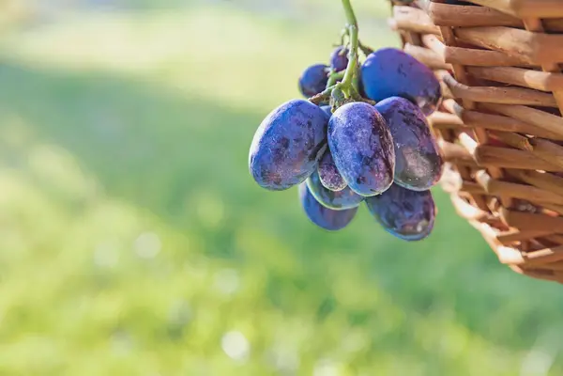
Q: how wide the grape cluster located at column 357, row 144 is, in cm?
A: 5.9 centimeters
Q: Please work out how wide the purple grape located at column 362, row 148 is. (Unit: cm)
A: 1.8 centimeters
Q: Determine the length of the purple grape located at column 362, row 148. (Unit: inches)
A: 1.1 inches
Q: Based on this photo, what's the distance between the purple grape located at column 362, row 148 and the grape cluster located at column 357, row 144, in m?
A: 0.002 meters
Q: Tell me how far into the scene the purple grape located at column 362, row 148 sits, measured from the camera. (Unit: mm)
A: 319 millimeters
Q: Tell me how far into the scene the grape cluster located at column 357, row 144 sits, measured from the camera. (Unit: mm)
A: 319 millimeters
